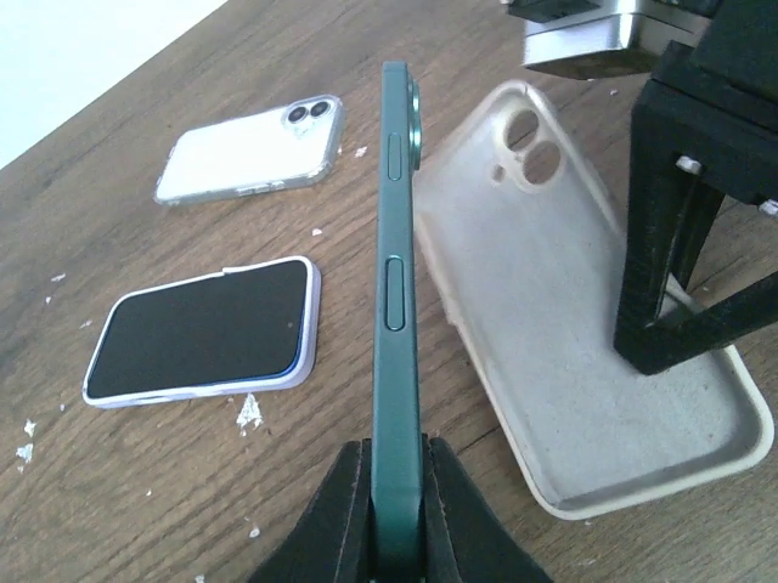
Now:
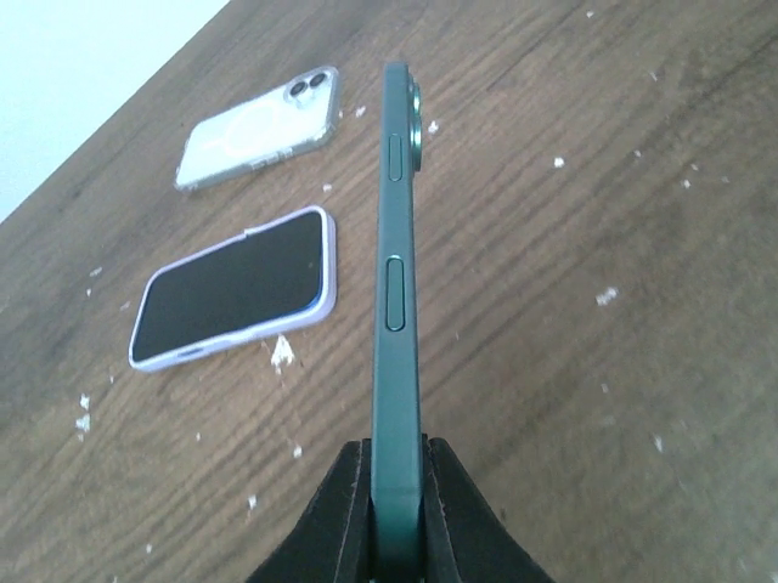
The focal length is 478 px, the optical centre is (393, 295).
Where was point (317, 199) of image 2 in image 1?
[305, 243]
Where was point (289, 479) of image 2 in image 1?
[243, 562]
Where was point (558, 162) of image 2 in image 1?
hidden
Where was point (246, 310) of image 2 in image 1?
[215, 362]
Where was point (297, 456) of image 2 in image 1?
[253, 537]
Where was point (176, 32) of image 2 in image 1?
[174, 20]
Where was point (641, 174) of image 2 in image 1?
hidden
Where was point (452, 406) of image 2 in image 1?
hidden
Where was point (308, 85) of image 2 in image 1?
[308, 112]
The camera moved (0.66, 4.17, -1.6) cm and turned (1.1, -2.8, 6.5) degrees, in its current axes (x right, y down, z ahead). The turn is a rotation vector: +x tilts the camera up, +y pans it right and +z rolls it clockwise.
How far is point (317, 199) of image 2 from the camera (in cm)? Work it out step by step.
Same point in image 1: (305, 243)
Lens distortion: small
Corrected for the turn = (305, 243) rotated by (-1.1, 2.8, -6.5) degrees = (324, 261)
Disparity in y = 261 − 199 = 62 px
Pixels from centre = 261 − 295 = -34 px
Depth = (focal length × move down − pixels from centre × move ahead) ÷ disparity = (478 × 4.17 − (-34) × (-1.6)) ÷ 62 = (1993.26 − 54.4) ÷ 62 = 1938.86 ÷ 62 = 31.3 cm
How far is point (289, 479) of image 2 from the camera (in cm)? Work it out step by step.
Same point in image 1: (243, 562)
Lens distortion: small
Corrected for the turn = (243, 562) rotated by (-1.1, 2.8, -6.5) degrees = (298, 585)
Disparity in y = 585 − 479 = 106 px
Pixels from centre = 585 − 295 = 290 px
Depth = (focal length × move down − pixels from centre × move ahead) ÷ disparity = (478 × 4.17 − 290 × (-1.6)) ÷ 106 = (1993.26 − (-464)) ÷ 106 = 2457.26 ÷ 106 = 23.2 cm
